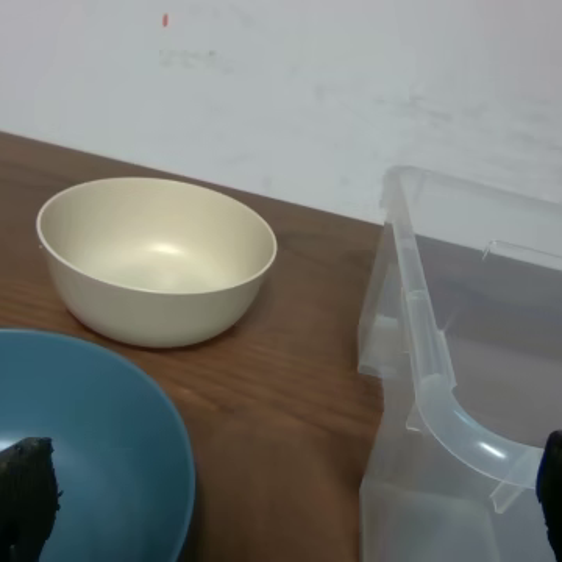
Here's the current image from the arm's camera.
Reading the photo right to left like a line of Arabic text, do you come to the cream bowl at column 161, row 250 after or before the photo's centre?
Answer: after
Which side of the image centre has room free of the cream bowl at column 161, row 250, right or left?
Answer: right
